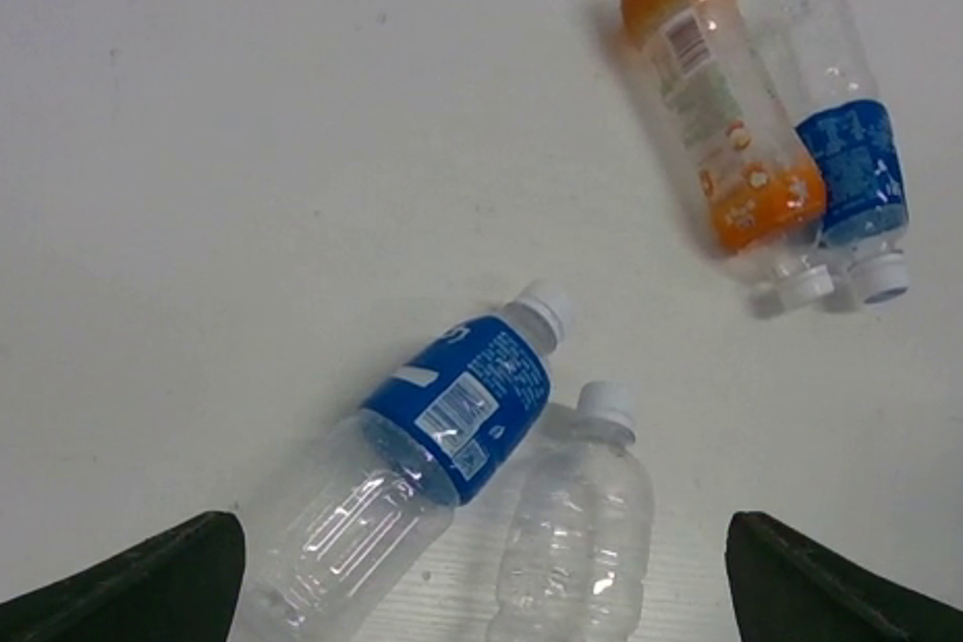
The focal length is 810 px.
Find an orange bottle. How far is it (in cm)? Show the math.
Location: (764, 190)
Edge pixels: (688, 149), (781, 108)
Size in the image = sqrt((781 - 688)^2 + (149 - 108)^2) = 102 px
Physical size ≈ 5.5 cm
Depth = focal length * physical size / size in the image = 810 * 5.5 / 102 = 43.7 cm
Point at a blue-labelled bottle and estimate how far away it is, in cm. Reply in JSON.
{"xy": [428, 439], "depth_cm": 32.3}
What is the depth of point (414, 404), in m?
0.327
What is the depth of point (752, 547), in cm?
13.6
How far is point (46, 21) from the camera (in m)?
0.373
